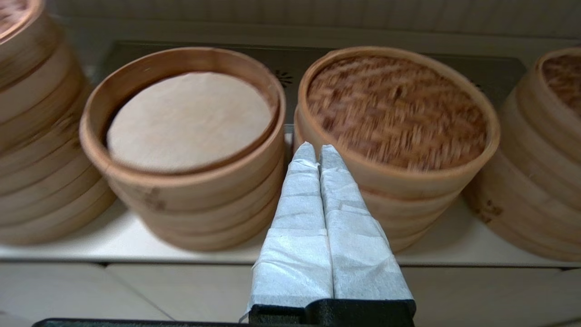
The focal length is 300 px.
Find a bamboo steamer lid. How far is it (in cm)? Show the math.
Location: (372, 108)
Opposite edges: (322, 57), (470, 178)
Span in the image = √((470 − 322)² + (178 − 57)²) = 191 px
True span ≈ 26.5 cm
Distance = focal length × true span / span in the image = 300 × 26.5 / 191 = 41.6 cm
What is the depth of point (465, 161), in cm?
35.3
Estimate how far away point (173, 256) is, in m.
0.49
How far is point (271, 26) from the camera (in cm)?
85.6
